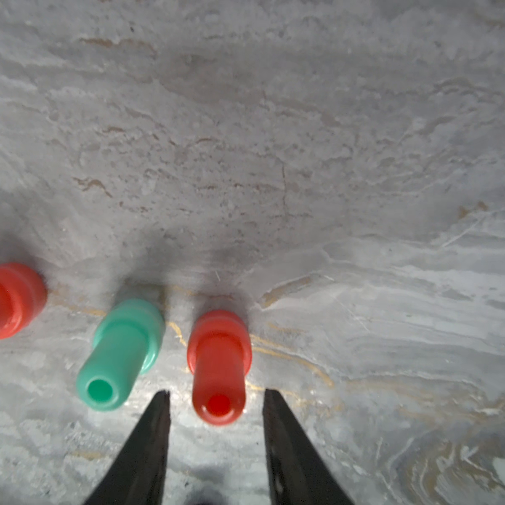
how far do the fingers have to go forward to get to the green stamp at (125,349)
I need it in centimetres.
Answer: Estimated 0.9 cm.
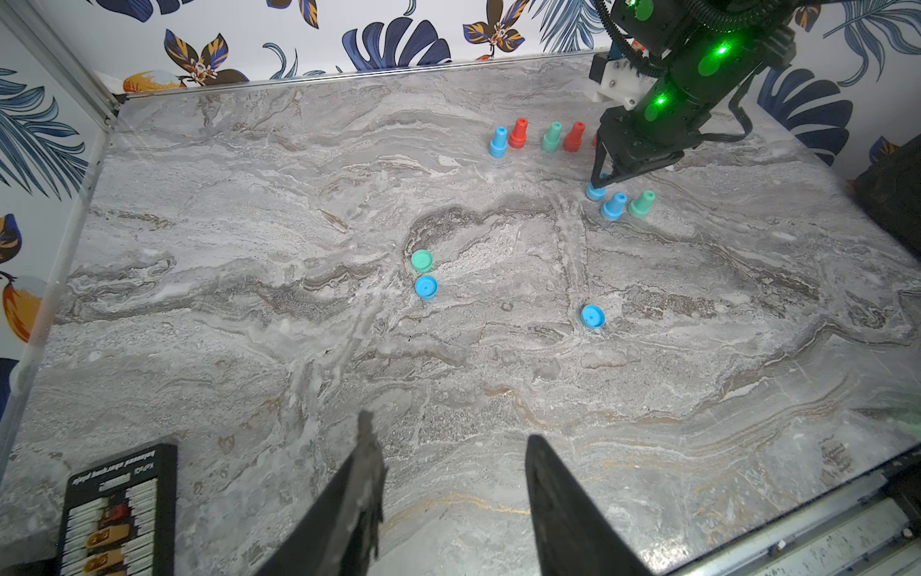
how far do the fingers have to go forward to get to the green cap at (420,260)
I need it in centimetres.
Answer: Estimated 29.6 cm.
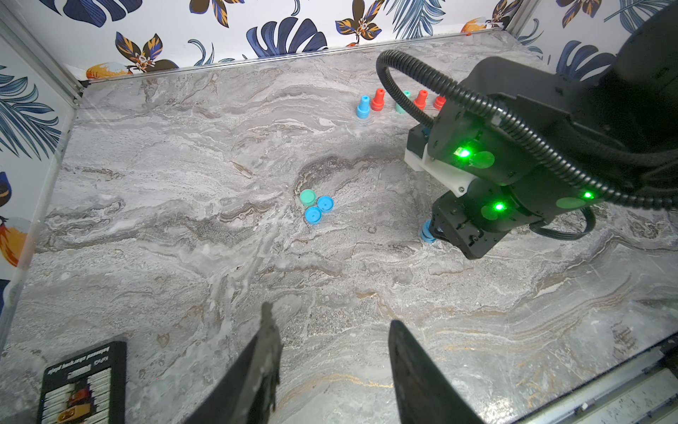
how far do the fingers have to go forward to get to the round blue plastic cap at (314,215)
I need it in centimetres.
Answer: Estimated 25.9 cm.
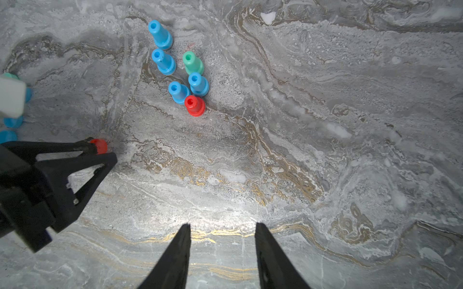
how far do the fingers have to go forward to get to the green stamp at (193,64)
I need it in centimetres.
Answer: Estimated 16.8 cm.
